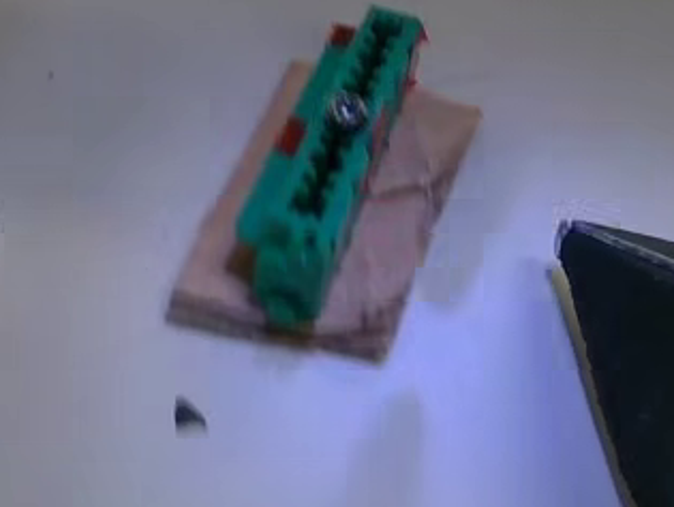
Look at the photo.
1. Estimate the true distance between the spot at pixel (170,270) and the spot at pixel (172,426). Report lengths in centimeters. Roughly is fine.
It's about 2 cm.
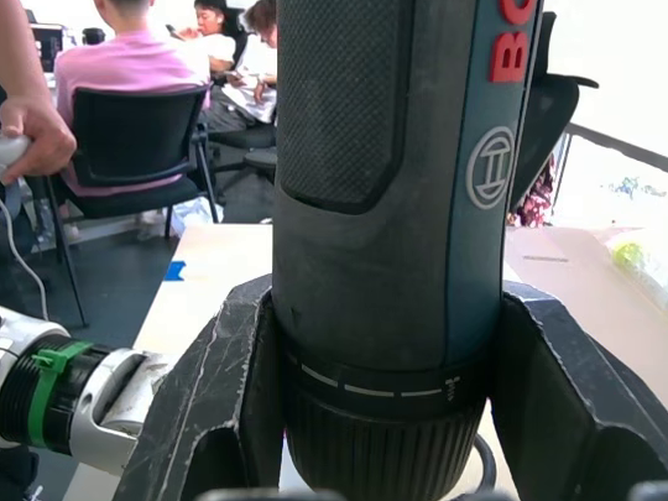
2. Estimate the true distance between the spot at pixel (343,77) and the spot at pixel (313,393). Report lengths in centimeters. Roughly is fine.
It's about 5 cm.
